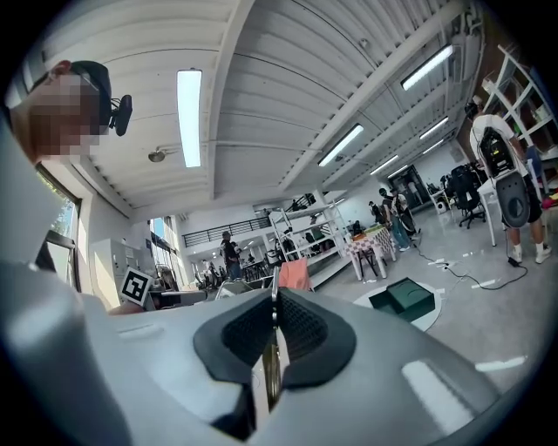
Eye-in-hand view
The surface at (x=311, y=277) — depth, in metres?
3.248 metres
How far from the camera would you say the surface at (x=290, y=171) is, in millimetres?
3167 millimetres
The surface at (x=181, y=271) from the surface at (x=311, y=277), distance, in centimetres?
635.4 centimetres
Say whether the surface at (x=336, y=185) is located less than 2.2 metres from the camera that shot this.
no
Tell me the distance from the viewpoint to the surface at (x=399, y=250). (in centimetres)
247.9 centimetres
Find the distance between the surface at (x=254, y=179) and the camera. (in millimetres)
2996 millimetres
